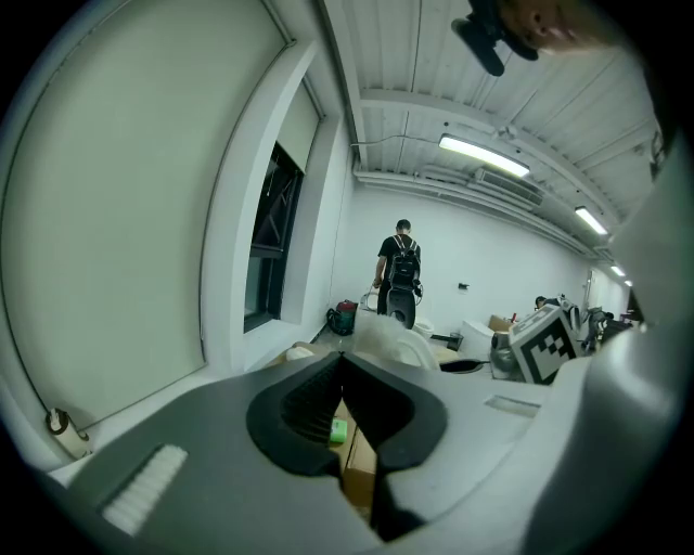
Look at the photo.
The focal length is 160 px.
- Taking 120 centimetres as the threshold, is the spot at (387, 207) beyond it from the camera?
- Yes.
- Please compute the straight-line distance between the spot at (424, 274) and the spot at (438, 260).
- Roughly 36.6 centimetres in a straight line.
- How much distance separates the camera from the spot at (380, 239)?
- Looks like 280.9 centimetres.
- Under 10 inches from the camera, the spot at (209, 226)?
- No.
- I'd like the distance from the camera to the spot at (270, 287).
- 151.1 centimetres.
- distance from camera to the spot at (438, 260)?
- About 267.3 centimetres.
